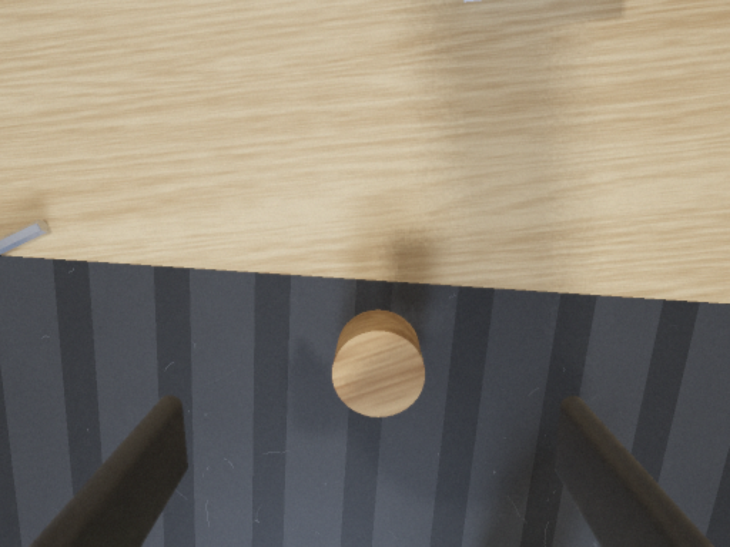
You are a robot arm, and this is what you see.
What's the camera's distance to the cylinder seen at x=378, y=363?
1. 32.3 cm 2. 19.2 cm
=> 2
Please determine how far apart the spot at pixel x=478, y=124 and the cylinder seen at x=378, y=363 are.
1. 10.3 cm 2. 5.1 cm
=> 1
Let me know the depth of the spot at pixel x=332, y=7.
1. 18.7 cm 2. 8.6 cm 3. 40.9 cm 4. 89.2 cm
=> 1
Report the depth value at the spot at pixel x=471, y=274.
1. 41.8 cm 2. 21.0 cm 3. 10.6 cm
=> 2
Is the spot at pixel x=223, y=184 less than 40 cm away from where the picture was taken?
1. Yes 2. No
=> 1
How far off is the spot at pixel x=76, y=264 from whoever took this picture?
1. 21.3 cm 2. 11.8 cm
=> 1
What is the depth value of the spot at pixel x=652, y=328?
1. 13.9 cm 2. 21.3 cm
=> 2
